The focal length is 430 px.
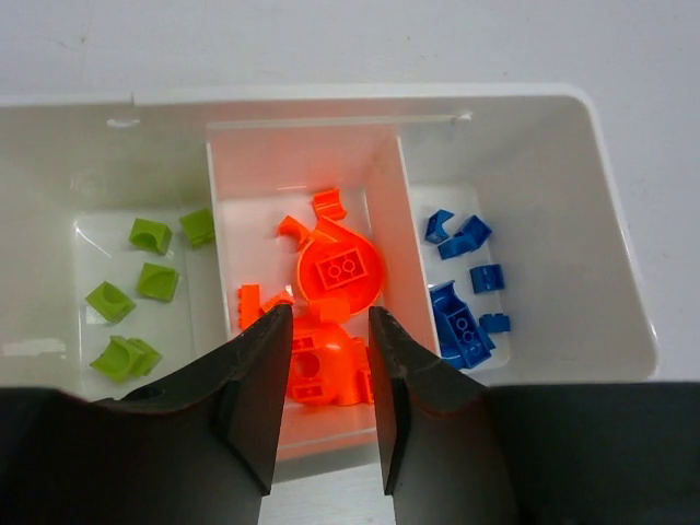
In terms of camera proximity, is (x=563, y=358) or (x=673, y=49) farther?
(x=673, y=49)

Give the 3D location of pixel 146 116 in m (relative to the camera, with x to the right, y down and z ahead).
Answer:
(-0.079, -0.058, 0.161)

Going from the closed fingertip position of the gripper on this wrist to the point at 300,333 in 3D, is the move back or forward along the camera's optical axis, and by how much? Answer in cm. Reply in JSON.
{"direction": "forward", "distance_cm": 6.6}

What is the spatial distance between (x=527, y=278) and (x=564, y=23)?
8.95 inches

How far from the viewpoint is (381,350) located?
4.33 inches

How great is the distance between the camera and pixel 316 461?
0.144m

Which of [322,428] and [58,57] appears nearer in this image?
[322,428]

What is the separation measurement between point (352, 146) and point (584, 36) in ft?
0.834

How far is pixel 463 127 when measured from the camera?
20.8 cm

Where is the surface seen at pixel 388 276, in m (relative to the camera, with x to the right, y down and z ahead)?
(0.020, 0.004, 0.232)

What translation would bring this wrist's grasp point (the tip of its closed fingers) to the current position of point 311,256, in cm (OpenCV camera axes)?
(-1.6, -2.3, 7.7)

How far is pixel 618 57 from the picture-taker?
1.108 ft

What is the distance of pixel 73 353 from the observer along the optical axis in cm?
21.2

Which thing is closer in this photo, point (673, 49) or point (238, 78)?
point (238, 78)

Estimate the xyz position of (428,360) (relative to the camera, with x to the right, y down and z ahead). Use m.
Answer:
(0.017, 0.021, 0.096)

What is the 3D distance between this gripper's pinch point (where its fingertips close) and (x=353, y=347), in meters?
0.078

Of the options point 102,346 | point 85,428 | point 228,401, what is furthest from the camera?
point 102,346

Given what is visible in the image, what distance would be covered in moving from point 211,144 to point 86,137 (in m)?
0.047

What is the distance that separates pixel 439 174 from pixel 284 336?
16.0 centimetres

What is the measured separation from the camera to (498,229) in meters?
0.263

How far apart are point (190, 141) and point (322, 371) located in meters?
0.123

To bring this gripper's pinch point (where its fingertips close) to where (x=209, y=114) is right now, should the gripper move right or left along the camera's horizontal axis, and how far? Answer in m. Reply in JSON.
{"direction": "left", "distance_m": 0.050}

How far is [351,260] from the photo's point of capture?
0.229 metres

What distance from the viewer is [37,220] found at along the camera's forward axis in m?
0.194

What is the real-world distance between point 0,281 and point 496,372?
25.1cm

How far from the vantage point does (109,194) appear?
0.704 ft

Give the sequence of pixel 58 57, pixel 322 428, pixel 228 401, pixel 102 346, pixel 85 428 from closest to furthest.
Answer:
pixel 85 428, pixel 228 401, pixel 322 428, pixel 102 346, pixel 58 57
